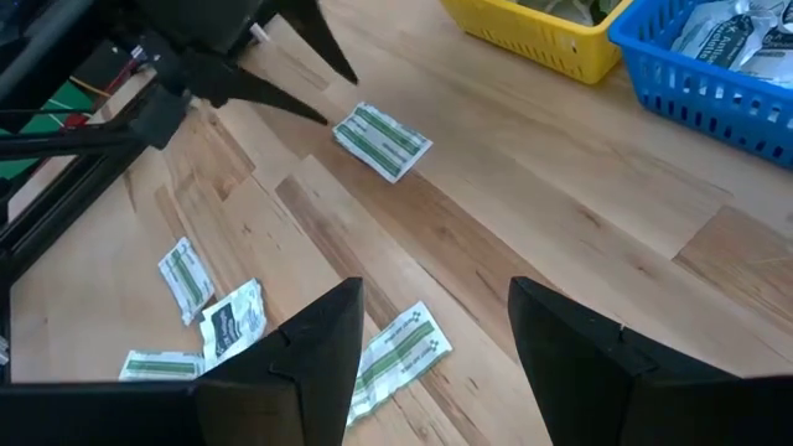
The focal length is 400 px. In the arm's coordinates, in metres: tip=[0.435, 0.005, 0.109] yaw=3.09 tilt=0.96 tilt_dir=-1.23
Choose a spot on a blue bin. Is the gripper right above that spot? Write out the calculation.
Blue bin: pixel (731, 105)
Where the gripper would land: (538, 358)
Offset right in the picture ≈ 0.104 m
Offset up in the picture ≈ 0.092 m
Picture right, in the arm's axes = (cos(yaw), sin(yaw)) = (cos(3.09), sin(3.09)) = (-0.999, 0.052)
Picture up, in the arm's axes = (-sin(yaw), cos(yaw)) = (-0.052, -0.999)
Move = offset right · picture right + offset up · picture up = 0.104 · (-0.999, 0.052) + 0.092 · (-0.052, -0.999) = (-0.109, -0.087) m
New position = tip + move = (0.435, 0.005) + (-0.109, -0.087) = (0.326, -0.082) m
Distance to move = √((-0.109)² + (-0.087)²) = 0.139 m
Lined up (within 0.02 m)? 0.139 ≥ 0.02, so no
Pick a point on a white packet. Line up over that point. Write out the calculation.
White packet: pixel (232, 323)
Where the gripper would land: (538, 358)
Offset right in the picture ≈ -0.206 m
Offset up in the picture ≈ 0.038 m
Picture right, in the arm's axes = (cos(yaw), sin(yaw)) = (cos(3.09), sin(3.09)) = (-0.999, 0.052)
Picture up, in the arm's axes = (-sin(yaw), cos(yaw)) = (-0.052, -0.999)
Move = offset right · picture right + offset up · picture up = -0.206 · (-0.999, 0.052) + 0.038 · (-0.052, -0.999) = (0.204, -0.049) m
New position = tip + move = (0.435, 0.005) + (0.204, -0.049) = (0.639, -0.044) m
Distance to move = √(0.204² + (-0.049)²) = 0.210 m
Lined up already (within 0.02 m)? 0.210 ≥ 0.02, so no
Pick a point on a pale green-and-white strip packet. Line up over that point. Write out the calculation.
Pale green-and-white strip packet: pixel (182, 270)
Where the gripper would land: (538, 358)
Offset right in the picture ≈ -0.280 m
Offset up in the picture ≈ 0.093 m
Picture right, in the arm's axes = (cos(yaw), sin(yaw)) = (cos(3.09), sin(3.09)) = (-0.999, 0.052)
Picture up, in the arm's axes = (-sin(yaw), cos(yaw)) = (-0.052, -0.999)
Move = offset right · picture right + offset up · picture up = -0.280 · (-0.999, 0.052) + 0.093 · (-0.052, -0.999) = (0.275, -0.107) m
New position = tip + move = (0.435, 0.005) + (0.275, -0.107) = (0.710, -0.102) m
Distance to move = √(0.275² + (-0.107)²) = 0.295 m
Lined up already (within 0.02 m)? 0.295 ≥ 0.02, so no
